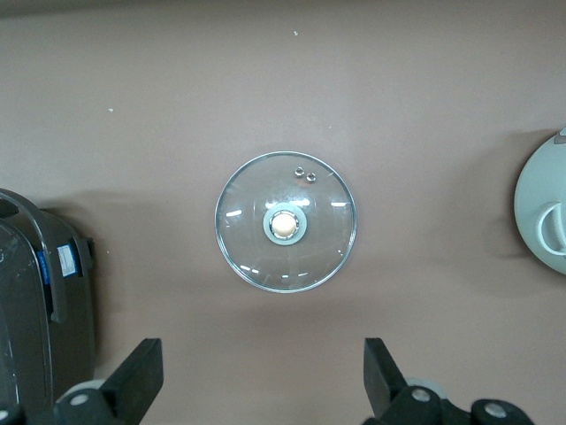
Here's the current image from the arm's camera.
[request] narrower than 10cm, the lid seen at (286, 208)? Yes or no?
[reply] no
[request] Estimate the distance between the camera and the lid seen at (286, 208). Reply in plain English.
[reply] It's 55.9cm away.
